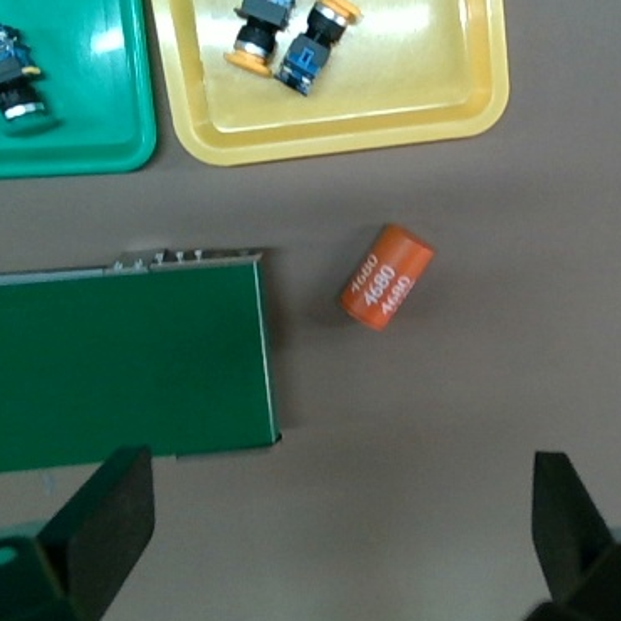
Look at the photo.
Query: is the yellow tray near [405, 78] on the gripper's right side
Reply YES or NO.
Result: YES.
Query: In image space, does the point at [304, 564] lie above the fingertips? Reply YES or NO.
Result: NO.
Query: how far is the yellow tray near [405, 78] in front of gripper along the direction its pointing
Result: Around 0.392 m.
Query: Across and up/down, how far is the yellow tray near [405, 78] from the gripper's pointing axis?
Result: Right 0.025 m, up 0.142 m.
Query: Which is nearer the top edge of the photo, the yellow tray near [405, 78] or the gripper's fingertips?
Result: The yellow tray near [405, 78].
